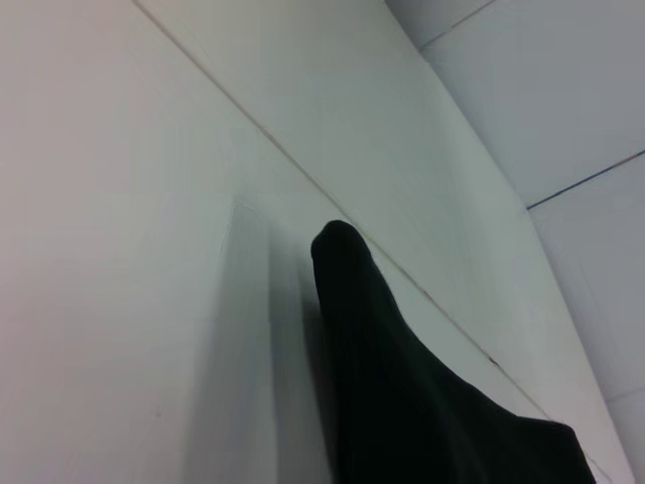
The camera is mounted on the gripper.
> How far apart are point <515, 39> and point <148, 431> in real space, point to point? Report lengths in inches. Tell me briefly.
35.3 inches
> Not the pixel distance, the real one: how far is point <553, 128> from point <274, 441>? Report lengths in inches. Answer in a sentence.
I'd say 36.7 inches.
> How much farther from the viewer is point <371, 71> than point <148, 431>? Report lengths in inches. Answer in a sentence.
It's 16.5 inches farther away.
